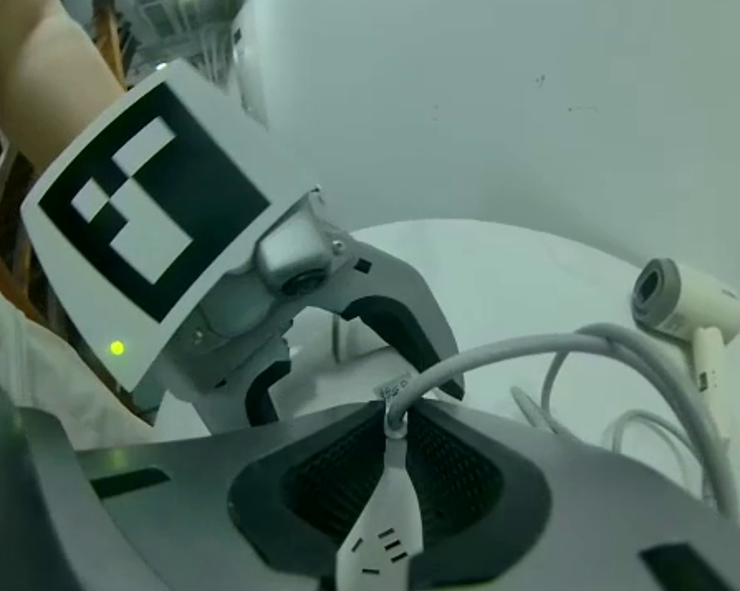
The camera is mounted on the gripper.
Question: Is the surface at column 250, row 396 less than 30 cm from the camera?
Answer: yes

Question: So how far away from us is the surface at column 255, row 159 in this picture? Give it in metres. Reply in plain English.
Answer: The distance from the camera to the surface at column 255, row 159 is 0.088 m.

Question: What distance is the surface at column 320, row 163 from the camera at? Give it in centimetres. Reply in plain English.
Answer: The camera sees the surface at column 320, row 163 at a depth of 109.8 cm.

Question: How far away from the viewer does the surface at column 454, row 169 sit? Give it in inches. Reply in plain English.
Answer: The distance from the camera to the surface at column 454, row 169 is 19.0 in.

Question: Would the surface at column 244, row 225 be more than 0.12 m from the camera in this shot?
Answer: no

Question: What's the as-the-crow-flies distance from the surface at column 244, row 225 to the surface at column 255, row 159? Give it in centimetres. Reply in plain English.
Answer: The actual distance between the surface at column 244, row 225 and the surface at column 255, row 159 is close to 2.7 cm.

